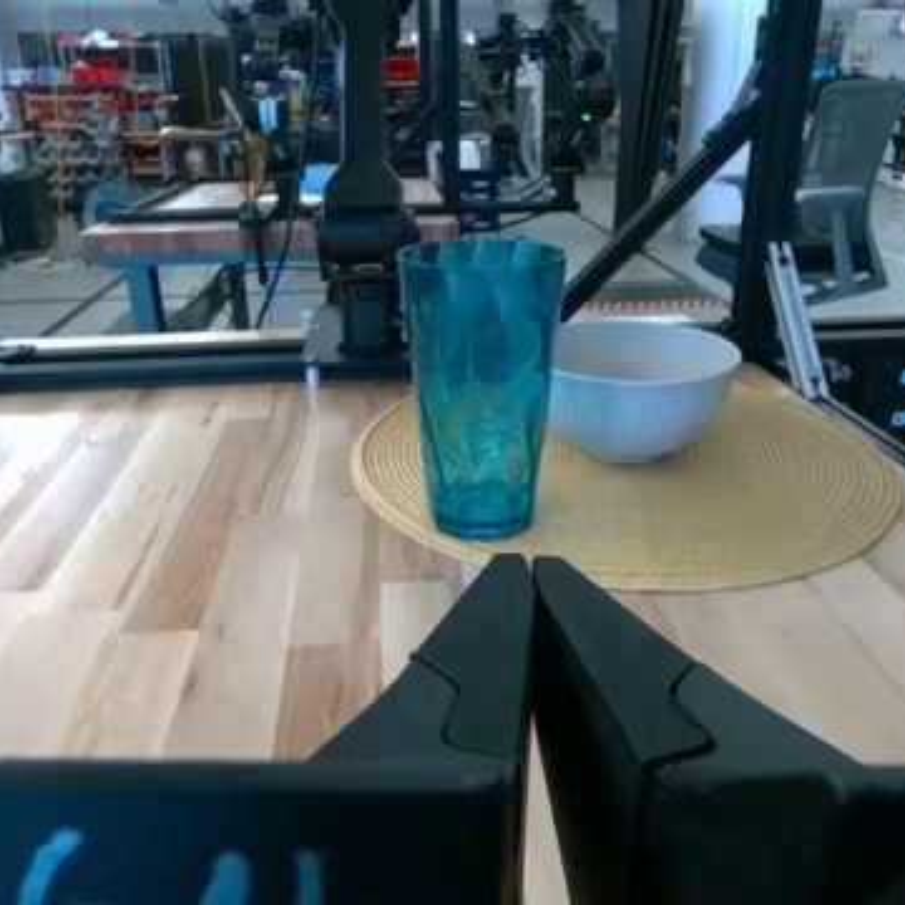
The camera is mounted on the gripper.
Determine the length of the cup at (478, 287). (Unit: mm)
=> 171 millimeters.
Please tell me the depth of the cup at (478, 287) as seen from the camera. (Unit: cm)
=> 41 centimeters.
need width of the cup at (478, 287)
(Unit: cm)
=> 7 centimeters.
